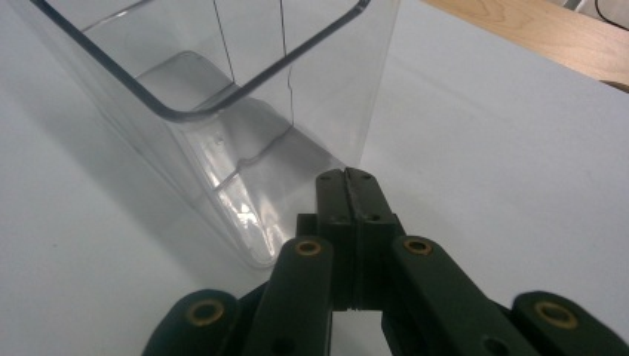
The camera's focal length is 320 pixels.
What's the depth of point (386, 100) in this frame?
Answer: Approx. 16.4 cm
Less than 5.1 cm between the lens and point (607, 246)? Yes or no?
Answer: No
how far away is point (143, 58) from the camera in this shot
Answer: Approx. 17.6 cm
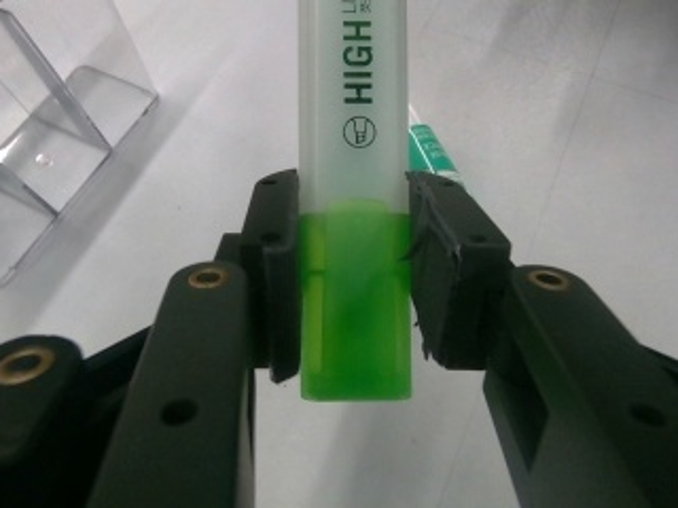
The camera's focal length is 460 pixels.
What's the depth of point (318, 375) in this frame?
Answer: Approx. 9.2 cm
Less than 10 cm between the lens and point (638, 104)? Yes or no?
Answer: No
how far away is point (284, 343) from the camera in this shot
Answer: Approx. 8.4 cm
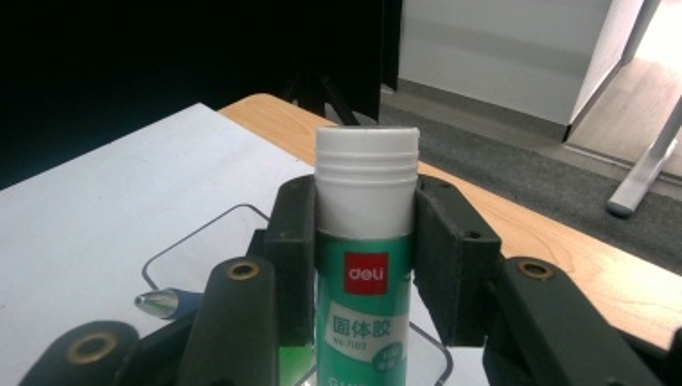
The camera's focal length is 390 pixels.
What's the depth of point (661, 333) in this frame?
Answer: Approx. 26.5 cm
Less than 79 cm between the lens and point (309, 2)? Yes or no?
Answer: No
how far away is point (358, 137) from the camera in this shot
Answer: Approx. 9.3 cm
